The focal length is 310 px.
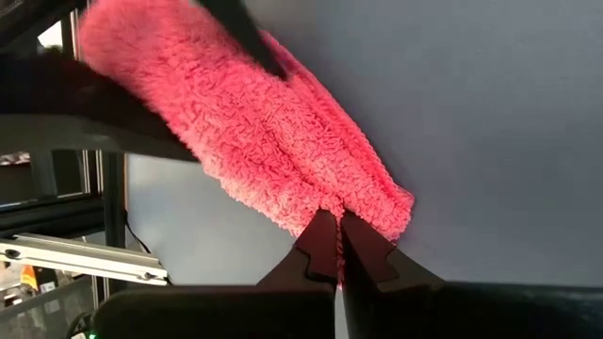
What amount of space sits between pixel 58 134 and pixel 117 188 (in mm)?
222

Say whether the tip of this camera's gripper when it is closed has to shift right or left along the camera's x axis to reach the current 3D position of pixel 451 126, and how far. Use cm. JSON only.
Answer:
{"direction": "right", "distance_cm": 3.4}

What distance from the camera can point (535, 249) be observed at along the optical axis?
0.266 feet

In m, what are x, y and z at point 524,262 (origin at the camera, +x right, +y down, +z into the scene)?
(0.061, 0.025, 0.083)

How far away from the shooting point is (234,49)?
0.112 metres

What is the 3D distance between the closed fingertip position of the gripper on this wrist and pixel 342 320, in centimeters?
5.4

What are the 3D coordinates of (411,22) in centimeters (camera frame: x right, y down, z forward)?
(3.3, -4.6, 9.3)

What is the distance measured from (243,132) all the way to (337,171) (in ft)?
0.121

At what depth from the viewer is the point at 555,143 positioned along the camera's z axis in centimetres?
7.5

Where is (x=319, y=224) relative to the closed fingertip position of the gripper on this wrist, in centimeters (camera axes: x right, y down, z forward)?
(-0.6, -0.3, -2.0)

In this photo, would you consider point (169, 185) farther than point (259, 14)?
Yes

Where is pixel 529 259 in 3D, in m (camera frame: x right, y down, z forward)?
(0.062, 0.024, 0.082)

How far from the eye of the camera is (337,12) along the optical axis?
0.110m

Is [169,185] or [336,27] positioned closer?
[336,27]

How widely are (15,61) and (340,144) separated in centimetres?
12.0

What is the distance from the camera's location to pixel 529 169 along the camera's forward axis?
79 mm

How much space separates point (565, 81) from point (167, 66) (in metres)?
0.119

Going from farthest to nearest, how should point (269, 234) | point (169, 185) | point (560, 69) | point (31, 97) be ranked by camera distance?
point (169, 185) → point (269, 234) → point (31, 97) → point (560, 69)

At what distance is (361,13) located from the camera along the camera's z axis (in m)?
0.104

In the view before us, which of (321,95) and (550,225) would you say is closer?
(550,225)

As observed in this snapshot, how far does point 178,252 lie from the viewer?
23.4 cm

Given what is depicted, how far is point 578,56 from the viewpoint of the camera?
70 mm

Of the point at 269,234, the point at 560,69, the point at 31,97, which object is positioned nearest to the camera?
the point at 560,69

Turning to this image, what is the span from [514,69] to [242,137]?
3.32 inches

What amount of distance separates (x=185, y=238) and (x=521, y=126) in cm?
21.2

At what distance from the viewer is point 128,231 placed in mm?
311

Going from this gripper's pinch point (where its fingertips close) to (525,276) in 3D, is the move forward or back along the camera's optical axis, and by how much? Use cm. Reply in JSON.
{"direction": "back", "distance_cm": 2.6}
